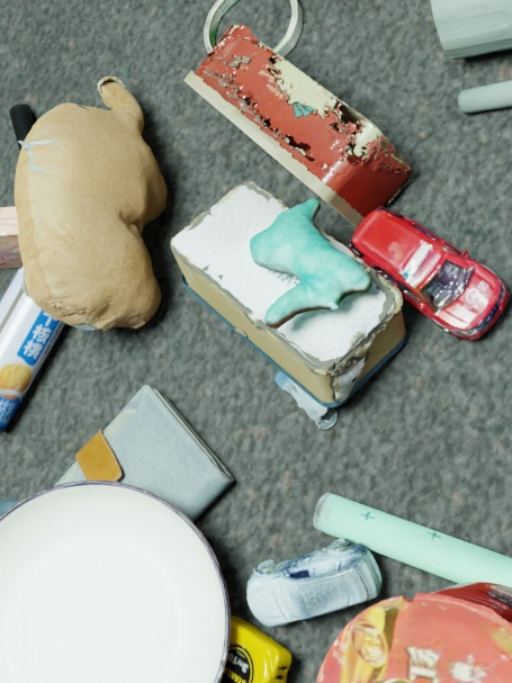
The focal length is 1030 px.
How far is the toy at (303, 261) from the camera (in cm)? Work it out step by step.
Endpoints: (264, 322), (361, 265)
Real size: about 7.4 cm
Apparent size = sqrt((361 - 264)^2 + (322 - 265)^2) = 113 px
Distance = focal length * real size / apparent size = 1030 * 7.4 / 113 = 67.5 cm
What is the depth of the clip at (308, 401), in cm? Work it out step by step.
Endpoints: (273, 379), (334, 425)
Real size: about 5.4 cm
Apparent size = sqrt((334 - 273)^2 + (425 - 379)^2) = 76 px
Distance = focal length * real size / apparent size = 1030 * 5.4 / 76 = 73.2 cm
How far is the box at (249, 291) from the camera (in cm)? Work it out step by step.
Endpoints: (203, 213), (383, 366)
Real size: about 16.7 cm
Apparent size = sqrt((383 - 203)^2 + (366 - 213)^2) = 236 px
Distance = focal length * real size / apparent size = 1030 * 16.7 / 236 = 72.9 cm
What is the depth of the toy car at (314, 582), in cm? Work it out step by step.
Endpoints: (247, 602), (377, 564)
Real size: about 8.8 cm
Apparent size = sqrt((377 - 247)^2 + (602 - 564)^2) = 135 px
Distance = focal length * real size / apparent size = 1030 * 8.8 / 135 = 67.1 cm
